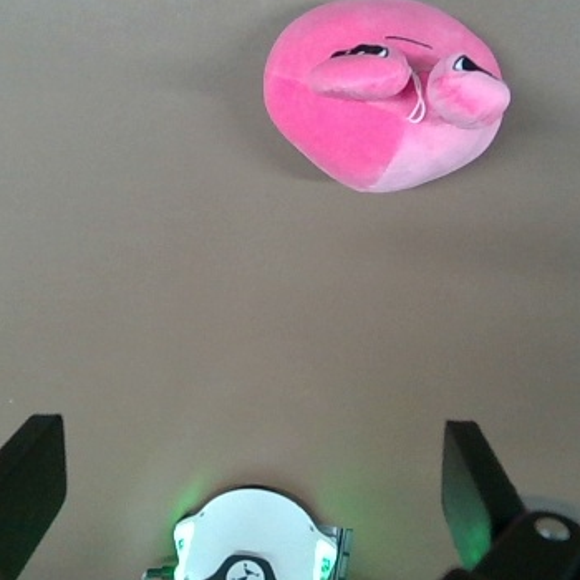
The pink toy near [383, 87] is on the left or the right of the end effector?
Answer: right
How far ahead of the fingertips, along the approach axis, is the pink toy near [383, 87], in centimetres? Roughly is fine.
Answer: about 24cm
